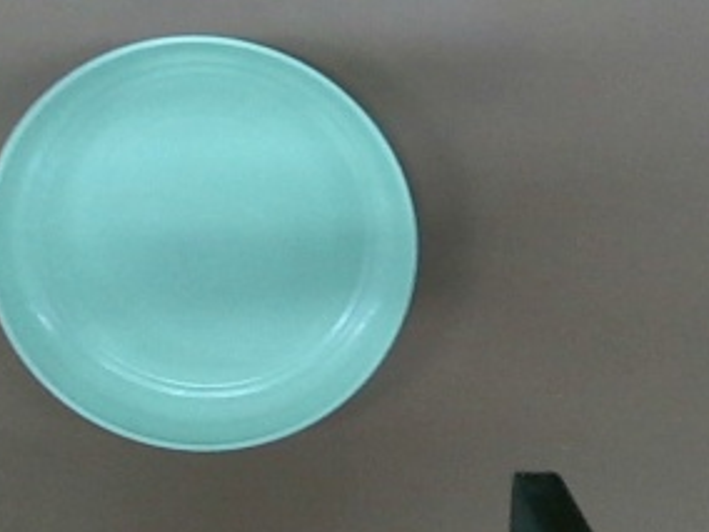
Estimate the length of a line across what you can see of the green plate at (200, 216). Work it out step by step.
Physical span ~ 19.6 cm
Opposite edges: (199, 38), (199, 448)
Apparent span = 448 - 38 = 410 px
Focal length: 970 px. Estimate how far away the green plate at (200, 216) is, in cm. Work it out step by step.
Distance = focal length * physical span / apparent span = 970 * 19.6 / 410 = 46.4 cm
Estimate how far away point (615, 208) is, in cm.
46.3
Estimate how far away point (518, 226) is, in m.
0.47
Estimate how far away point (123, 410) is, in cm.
46.6
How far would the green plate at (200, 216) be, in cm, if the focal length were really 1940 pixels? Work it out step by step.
Distance = focal length * physical span / apparent span = 1940 * 19.6 / 410 = 92.7 cm
